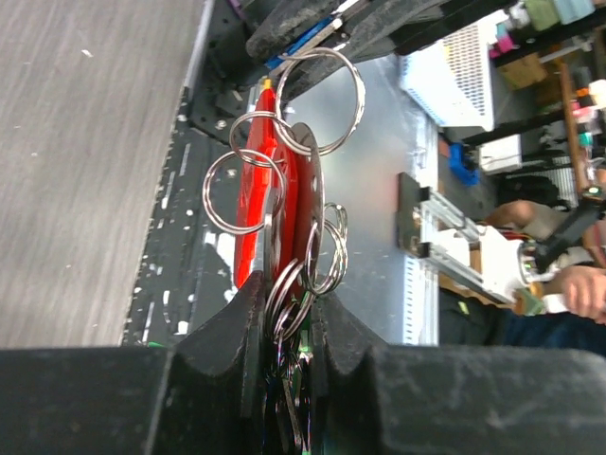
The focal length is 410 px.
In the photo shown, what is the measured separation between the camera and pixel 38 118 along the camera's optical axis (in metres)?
0.33

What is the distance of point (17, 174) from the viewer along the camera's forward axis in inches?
12.08

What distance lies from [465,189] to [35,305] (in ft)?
10.94

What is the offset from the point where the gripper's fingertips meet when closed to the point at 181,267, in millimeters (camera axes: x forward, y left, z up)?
(249, 113, -21)

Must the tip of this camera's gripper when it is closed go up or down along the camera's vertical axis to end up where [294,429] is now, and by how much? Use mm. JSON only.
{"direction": "down", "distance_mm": 33}

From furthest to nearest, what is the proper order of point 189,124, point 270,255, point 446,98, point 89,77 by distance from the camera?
1. point 446,98
2. point 189,124
3. point 89,77
4. point 270,255

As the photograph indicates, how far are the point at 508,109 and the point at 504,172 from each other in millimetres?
1068

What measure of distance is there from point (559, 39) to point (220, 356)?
5.20m

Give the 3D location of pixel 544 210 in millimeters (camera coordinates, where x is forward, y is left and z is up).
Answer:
(2648, -1551, 106)

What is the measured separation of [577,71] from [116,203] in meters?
3.31

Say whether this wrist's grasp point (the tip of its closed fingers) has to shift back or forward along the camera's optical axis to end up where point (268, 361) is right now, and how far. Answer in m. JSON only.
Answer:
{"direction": "back", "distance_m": 0.041}

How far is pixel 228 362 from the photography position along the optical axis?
0.07 metres

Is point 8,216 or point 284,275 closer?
point 284,275

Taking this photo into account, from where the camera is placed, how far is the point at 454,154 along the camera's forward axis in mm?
3175

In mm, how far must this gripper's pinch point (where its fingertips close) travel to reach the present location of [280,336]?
40

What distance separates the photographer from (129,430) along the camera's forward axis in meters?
0.03

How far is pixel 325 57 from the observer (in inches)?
4.23

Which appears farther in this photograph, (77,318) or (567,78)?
(567,78)

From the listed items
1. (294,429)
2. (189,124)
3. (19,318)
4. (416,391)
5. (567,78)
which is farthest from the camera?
(567,78)

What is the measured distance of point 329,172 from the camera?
0.61 meters

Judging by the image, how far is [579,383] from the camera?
0.03 m

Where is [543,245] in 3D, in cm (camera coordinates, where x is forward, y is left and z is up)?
(93.4, -54.3, -4.0)

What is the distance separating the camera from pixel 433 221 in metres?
0.84

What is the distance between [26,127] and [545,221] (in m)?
2.85

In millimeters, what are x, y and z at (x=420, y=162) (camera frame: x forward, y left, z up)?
(845, -241, 133)

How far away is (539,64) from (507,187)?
5.151 ft

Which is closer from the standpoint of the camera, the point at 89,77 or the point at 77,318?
the point at 77,318
